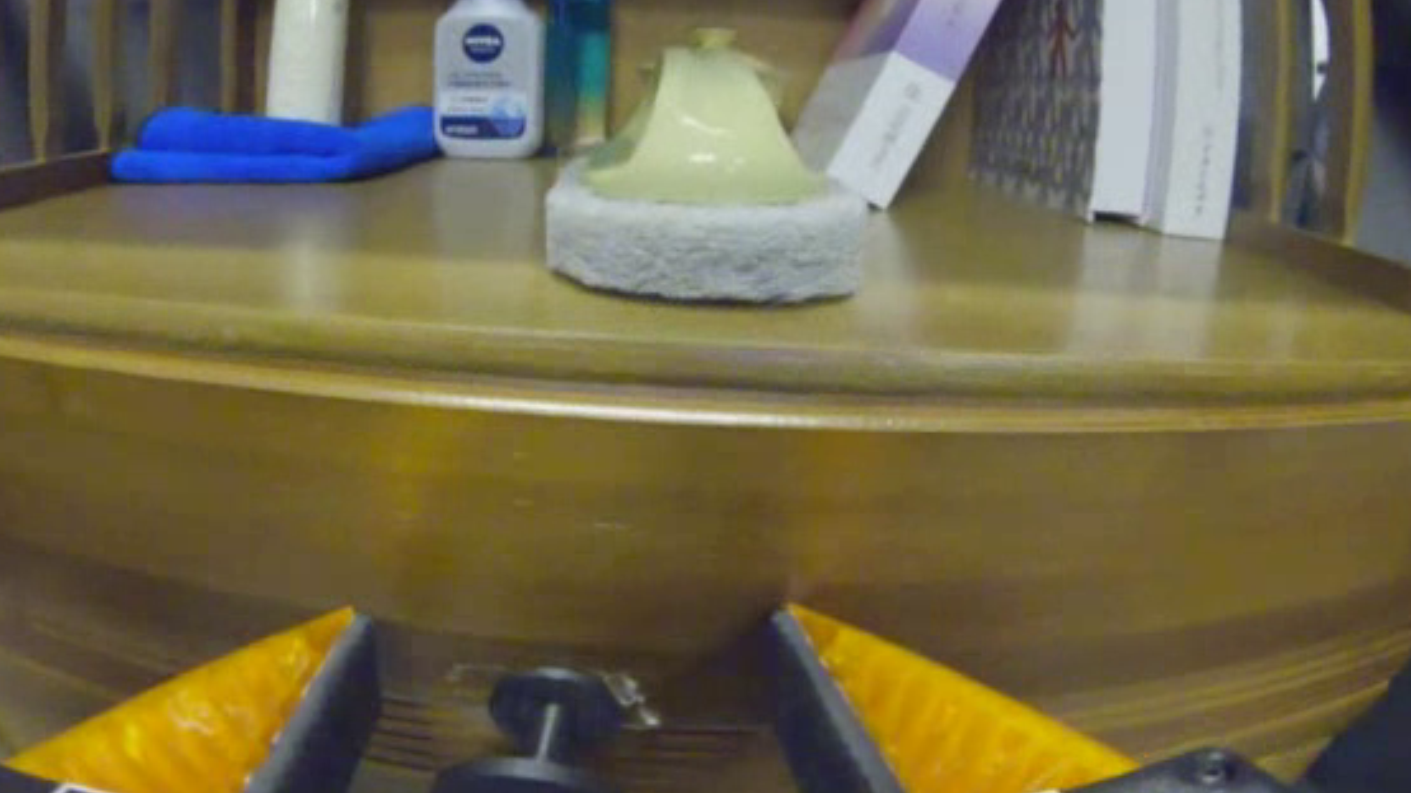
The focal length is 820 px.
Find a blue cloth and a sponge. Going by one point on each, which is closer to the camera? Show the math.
Blue cloth: at (197, 146), depth ~ 35.4 cm
Sponge: at (647, 247), depth ~ 16.6 cm
Comparison: 16.6 < 35.4
Closer: sponge
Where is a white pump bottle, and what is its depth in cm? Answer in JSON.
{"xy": [308, 13], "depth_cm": 42.8}
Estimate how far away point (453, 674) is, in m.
0.151
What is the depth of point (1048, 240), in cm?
26.4
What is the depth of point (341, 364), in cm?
14.7
